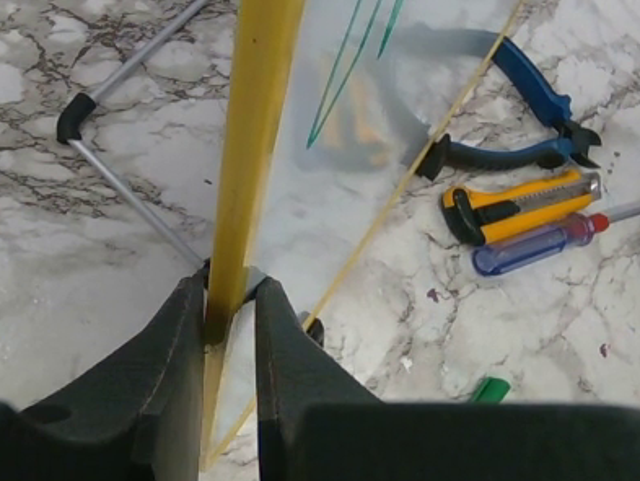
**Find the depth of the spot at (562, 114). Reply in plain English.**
The spot at (562, 114) lies at roughly 461mm from the camera.

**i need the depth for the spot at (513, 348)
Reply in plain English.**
The camera sees the spot at (513, 348) at a depth of 420mm.

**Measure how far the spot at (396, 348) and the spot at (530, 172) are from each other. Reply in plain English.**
The distance from the spot at (396, 348) to the spot at (530, 172) is 169mm.

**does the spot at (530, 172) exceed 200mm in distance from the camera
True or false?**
True.

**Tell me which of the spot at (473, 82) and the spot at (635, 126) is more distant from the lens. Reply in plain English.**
Looking at the spot at (473, 82) and the spot at (635, 126), the one further back is the spot at (635, 126).

